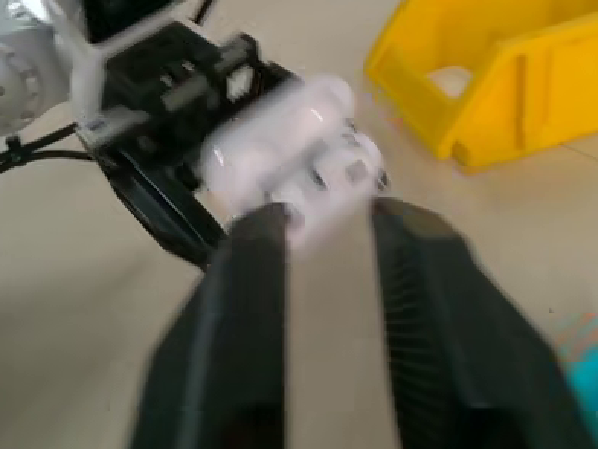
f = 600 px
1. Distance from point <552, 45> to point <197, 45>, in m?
0.203
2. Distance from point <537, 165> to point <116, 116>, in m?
0.256
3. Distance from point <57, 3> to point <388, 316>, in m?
0.181
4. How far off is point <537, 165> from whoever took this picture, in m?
0.364
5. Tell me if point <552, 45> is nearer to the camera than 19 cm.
No
